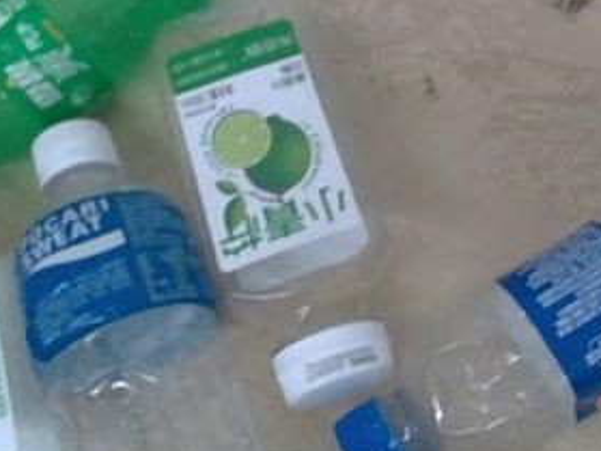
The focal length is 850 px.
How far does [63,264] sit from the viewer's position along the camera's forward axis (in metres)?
0.286

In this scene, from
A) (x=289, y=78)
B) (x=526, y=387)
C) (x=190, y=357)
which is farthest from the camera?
(x=289, y=78)

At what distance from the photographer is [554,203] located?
0.330m

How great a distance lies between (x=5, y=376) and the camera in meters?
0.302

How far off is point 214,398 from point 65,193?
0.094 m

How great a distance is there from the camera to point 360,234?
30.2 cm

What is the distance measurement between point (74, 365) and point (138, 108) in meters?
0.131

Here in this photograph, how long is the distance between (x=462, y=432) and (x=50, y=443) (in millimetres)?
139

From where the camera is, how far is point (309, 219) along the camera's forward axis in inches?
11.83

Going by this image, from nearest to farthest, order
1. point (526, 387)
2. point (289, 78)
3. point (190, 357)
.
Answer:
1. point (526, 387)
2. point (190, 357)
3. point (289, 78)

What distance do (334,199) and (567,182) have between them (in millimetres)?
100

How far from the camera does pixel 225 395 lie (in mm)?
284

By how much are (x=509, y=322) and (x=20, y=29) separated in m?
0.210

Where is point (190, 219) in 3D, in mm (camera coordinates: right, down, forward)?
(-40, -3, 318)

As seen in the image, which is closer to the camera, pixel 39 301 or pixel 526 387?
pixel 526 387

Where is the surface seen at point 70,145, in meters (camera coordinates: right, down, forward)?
(-0.086, -0.030, 0.322)

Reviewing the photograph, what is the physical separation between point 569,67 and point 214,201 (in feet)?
0.527

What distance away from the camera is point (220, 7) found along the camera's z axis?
34.0 cm

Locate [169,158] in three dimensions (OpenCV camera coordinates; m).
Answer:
(-0.055, -0.029, 0.362)

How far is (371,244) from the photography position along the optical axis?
1.026 ft

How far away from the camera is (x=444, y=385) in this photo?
0.891ft
